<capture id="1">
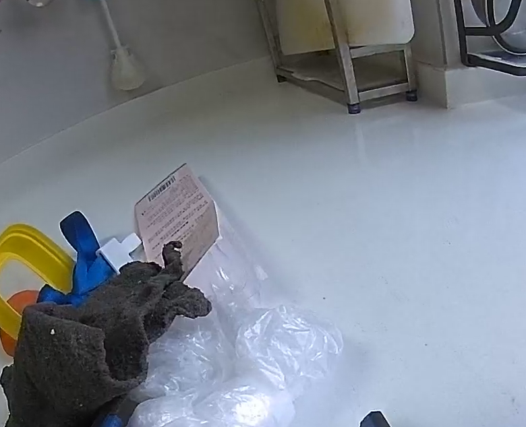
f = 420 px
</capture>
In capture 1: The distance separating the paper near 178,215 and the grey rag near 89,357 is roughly 7 inches.
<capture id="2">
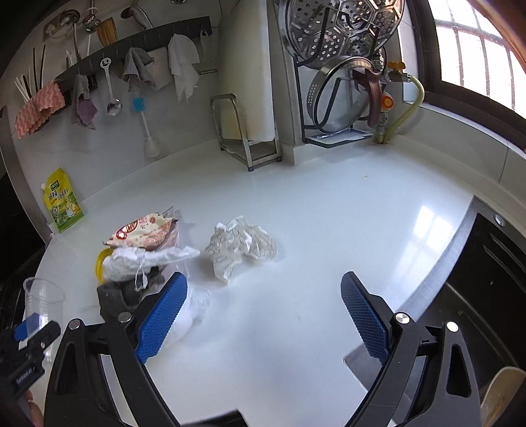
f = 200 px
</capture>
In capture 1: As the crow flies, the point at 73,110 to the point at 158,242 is 15 inches.
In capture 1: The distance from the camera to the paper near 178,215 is 10 inches.
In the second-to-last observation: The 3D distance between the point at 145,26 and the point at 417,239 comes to 18 inches.
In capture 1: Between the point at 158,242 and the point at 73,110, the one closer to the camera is the point at 158,242.
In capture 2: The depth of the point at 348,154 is 17 inches.
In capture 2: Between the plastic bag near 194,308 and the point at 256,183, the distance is 10 inches.
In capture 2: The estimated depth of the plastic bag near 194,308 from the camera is 7 inches.
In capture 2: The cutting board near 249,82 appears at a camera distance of 11 inches.
